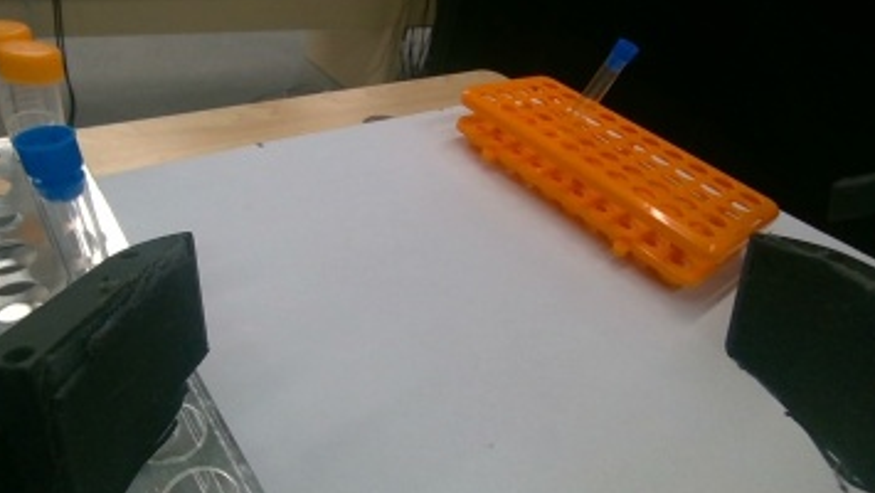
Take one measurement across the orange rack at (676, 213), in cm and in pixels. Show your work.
Real size ≈ 24.1 cm
Edge pixels: (461, 97), (737, 251)
Size in pixels = √((737 − 461)² + (251 − 97)²) = 316 px
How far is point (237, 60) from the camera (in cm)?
218.8
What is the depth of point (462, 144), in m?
0.487
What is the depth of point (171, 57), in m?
2.095
